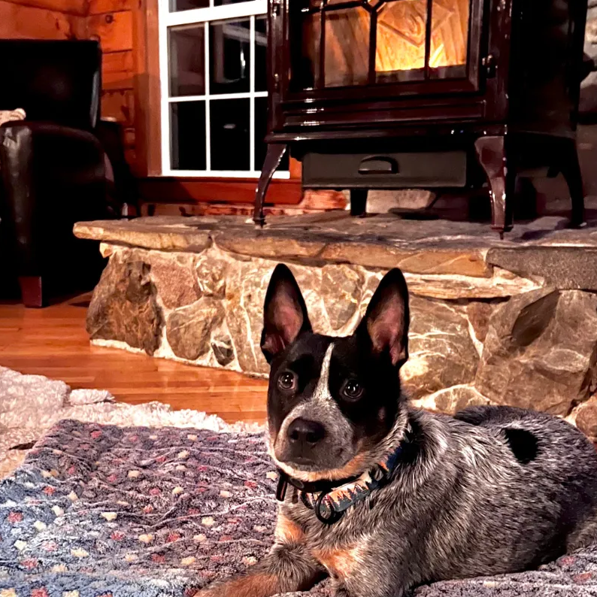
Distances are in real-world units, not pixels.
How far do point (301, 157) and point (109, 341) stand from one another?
1.21 metres

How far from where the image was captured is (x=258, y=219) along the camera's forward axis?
3.05 m

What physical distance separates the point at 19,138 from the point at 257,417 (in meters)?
2.08

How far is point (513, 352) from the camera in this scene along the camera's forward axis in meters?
2.28

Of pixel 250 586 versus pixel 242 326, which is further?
pixel 242 326

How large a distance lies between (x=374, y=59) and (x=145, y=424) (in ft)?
5.02

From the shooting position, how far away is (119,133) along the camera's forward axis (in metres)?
5.10

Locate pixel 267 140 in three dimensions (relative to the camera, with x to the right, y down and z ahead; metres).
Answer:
(-0.12, -0.62, 2.90)

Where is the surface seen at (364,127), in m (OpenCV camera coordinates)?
(0.24, -0.61, 2.64)

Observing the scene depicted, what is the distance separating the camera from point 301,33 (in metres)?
2.85

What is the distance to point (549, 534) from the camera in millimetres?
1429

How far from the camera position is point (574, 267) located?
2.19 m

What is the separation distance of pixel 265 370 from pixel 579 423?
116cm

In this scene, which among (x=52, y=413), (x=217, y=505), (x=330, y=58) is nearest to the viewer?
(x=217, y=505)

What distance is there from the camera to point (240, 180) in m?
4.73

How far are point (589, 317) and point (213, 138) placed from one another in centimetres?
344

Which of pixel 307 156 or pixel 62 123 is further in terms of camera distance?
pixel 62 123

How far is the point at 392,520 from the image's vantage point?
1.30 meters

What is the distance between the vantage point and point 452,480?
1399 millimetres

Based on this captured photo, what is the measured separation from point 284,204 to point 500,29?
2221mm

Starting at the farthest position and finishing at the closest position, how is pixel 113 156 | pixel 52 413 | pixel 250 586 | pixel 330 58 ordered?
pixel 113 156 → pixel 330 58 → pixel 52 413 → pixel 250 586

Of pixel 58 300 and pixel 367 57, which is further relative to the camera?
pixel 58 300

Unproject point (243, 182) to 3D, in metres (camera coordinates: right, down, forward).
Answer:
(-0.35, -0.75, 4.71)
